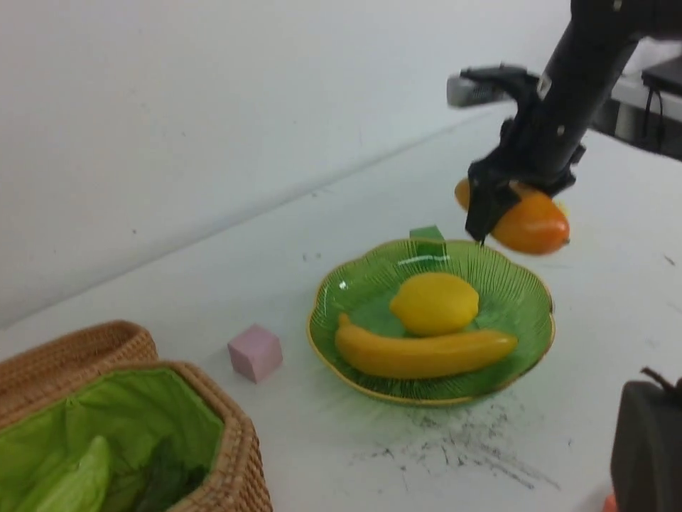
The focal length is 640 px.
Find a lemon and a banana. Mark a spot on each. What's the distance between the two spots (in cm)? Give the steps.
Lemon: pixel (435, 301), depth ≈ 61.5 cm
Banana: pixel (437, 356), depth ≈ 58.3 cm
Gap across the image ≈ 4.9 cm
Depth gap = 61.5 − 58.3 = 3.2 cm
Distance = √(gap across the image² + depth gap²) = √(4.9² + 3.2²) = 5.9 cm
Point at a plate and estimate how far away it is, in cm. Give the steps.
Location: (359, 286)
Edge pixels: (307, 321), (553, 321)
Apparent size = 553 − 307 = 246 px
Physical size ≈ 24.4 cm
Depth = focal length × physical size ÷ apparent size = 640 × 24.4 ÷ 246 = 63.5 cm
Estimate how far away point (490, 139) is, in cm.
106.2
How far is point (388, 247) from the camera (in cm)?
72.8
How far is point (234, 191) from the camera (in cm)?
83.8
